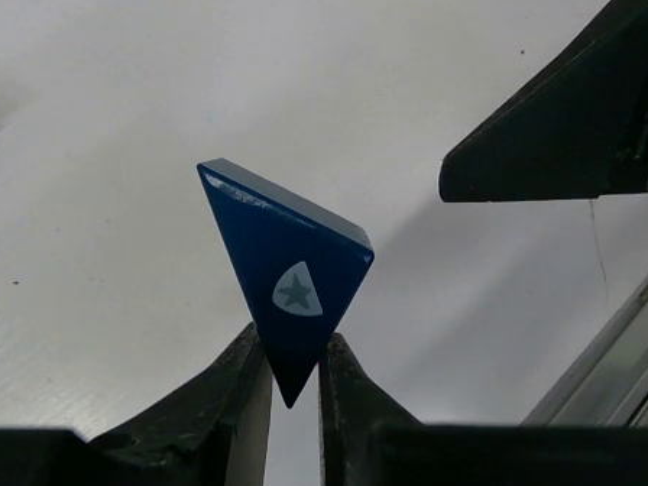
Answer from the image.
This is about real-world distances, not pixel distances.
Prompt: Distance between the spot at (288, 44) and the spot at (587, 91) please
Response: Straight-line distance, the spot at (288, 44) to the spot at (587, 91): 25.0 cm.

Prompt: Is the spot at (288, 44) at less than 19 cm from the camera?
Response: nope

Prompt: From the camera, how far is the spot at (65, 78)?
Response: The distance between the lens and the spot at (65, 78) is 31.5 cm.

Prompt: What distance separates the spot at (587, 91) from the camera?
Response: The spot at (587, 91) lies at roughly 14.7 cm from the camera.

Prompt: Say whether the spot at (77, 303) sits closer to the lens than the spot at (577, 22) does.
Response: yep

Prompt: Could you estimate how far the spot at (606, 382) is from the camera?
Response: In camera coordinates, the spot at (606, 382) has a depth of 36.8 cm.

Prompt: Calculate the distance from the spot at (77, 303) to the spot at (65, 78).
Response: Between the spot at (77, 303) and the spot at (65, 78), the distance is 12.6 cm.

